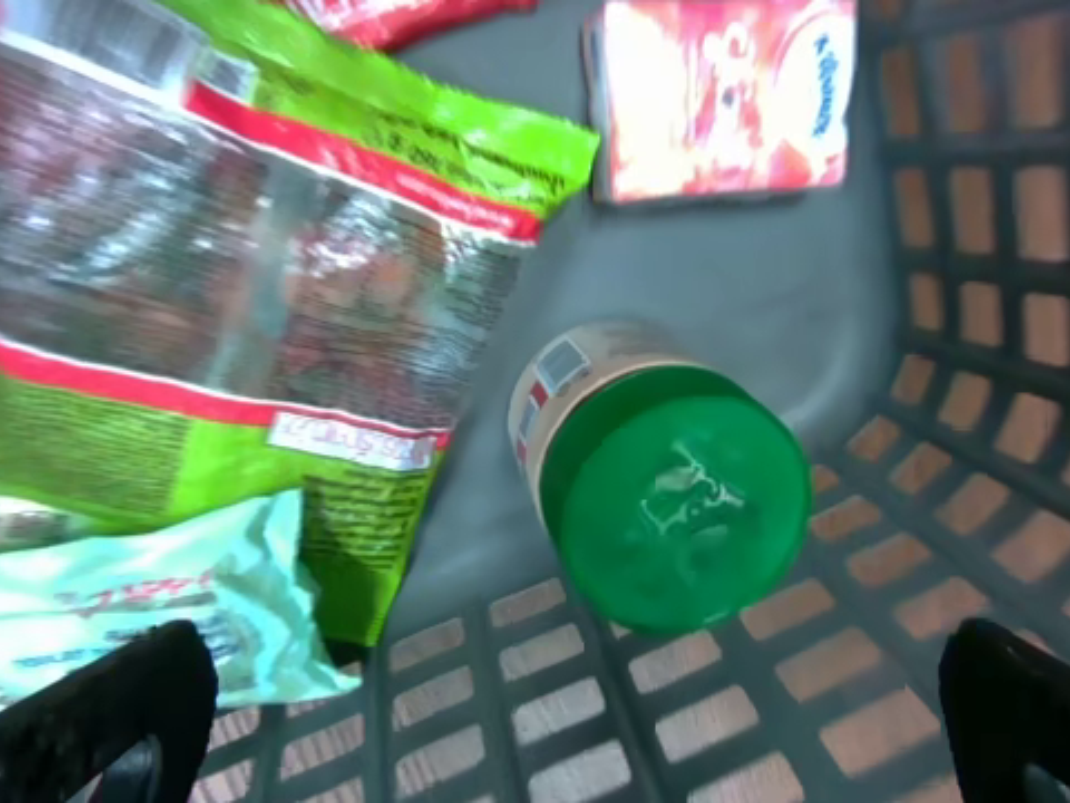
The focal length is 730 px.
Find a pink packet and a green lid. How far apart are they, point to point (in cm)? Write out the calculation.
Pink packet: at (723, 101), depth ≈ 20.8 cm
Green lid: at (672, 502), depth ≈ 17.3 cm
Gap across the image ≈ 11.2 cm
Depth gap = 20.8 − 17.3 = 3.5 cm
Straight-line distance = √(gap across the image² + depth gap²) = √(11.2² + 3.5²) = 11.7 cm
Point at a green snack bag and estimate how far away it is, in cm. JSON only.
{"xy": [250, 291], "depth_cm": 17.8}
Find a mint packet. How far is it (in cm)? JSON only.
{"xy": [70, 614], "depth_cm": 20.1}
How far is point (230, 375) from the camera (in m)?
0.188
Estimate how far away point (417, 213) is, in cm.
18.5
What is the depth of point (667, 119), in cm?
20.7
